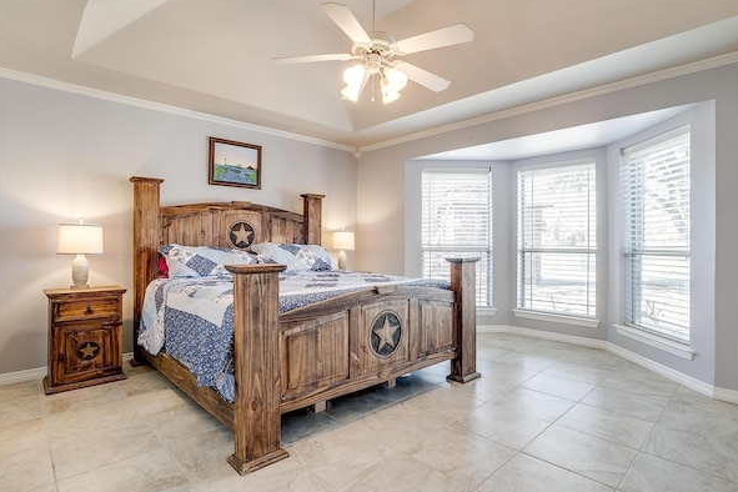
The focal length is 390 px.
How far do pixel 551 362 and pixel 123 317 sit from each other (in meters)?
4.04

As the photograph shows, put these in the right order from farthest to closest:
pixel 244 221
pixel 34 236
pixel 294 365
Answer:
1. pixel 244 221
2. pixel 34 236
3. pixel 294 365

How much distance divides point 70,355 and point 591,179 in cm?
527

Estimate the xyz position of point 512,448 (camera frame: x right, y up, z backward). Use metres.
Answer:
(0.80, -1.13, -2.16)

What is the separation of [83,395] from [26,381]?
75 cm

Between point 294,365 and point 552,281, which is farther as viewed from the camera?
point 552,281

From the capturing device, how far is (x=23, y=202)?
10.8ft

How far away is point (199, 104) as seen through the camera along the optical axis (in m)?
3.94

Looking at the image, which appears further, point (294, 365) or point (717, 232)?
point (717, 232)

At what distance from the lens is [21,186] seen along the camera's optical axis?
3.29 meters

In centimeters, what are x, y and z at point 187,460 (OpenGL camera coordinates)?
(-96, -114, -208)

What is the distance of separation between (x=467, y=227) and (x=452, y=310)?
2.05m

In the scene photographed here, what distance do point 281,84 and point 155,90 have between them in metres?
1.17

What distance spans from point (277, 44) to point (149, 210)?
2000 millimetres

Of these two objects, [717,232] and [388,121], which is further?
[388,121]

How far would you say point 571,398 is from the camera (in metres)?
2.86

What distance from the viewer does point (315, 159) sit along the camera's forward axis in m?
5.23

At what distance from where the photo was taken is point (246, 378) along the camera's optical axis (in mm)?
1994

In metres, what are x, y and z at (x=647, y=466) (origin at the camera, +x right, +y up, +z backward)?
(1.44, -1.14, -1.98)

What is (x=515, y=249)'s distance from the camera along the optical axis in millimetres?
4985

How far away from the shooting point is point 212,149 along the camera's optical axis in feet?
14.1

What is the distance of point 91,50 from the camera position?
119 inches

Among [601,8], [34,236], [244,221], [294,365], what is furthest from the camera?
[244,221]
